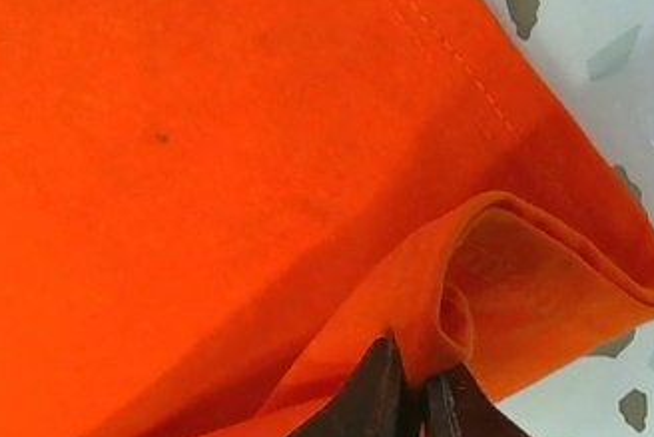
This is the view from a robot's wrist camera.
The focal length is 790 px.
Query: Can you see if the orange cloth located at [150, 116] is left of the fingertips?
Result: yes
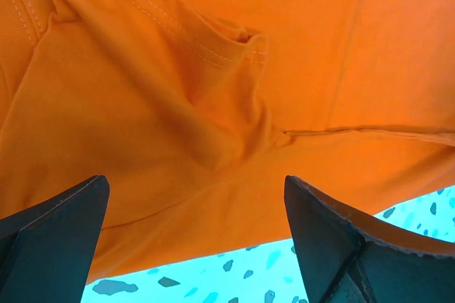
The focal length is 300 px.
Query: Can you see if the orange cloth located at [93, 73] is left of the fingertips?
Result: yes
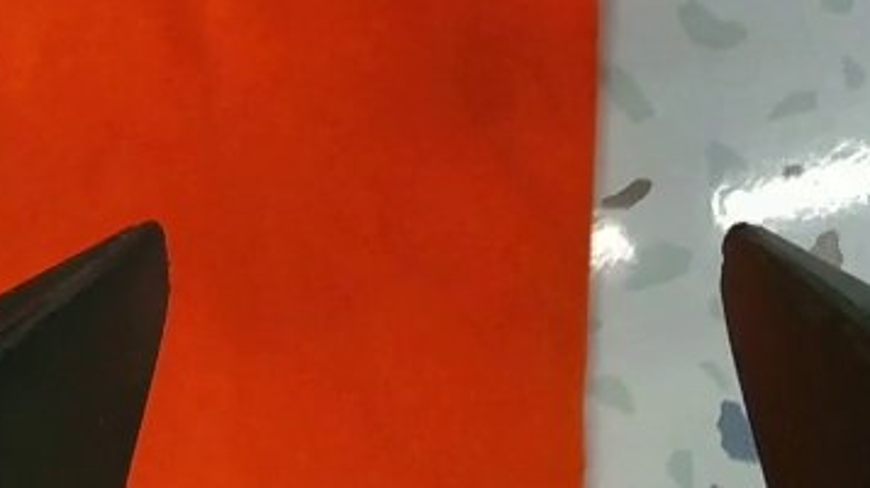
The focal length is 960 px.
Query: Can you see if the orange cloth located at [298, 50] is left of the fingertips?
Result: yes
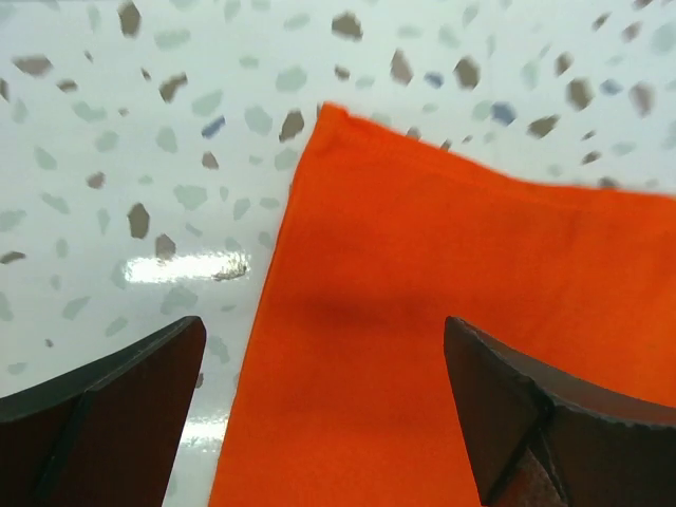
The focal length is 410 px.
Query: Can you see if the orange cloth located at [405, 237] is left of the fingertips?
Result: no
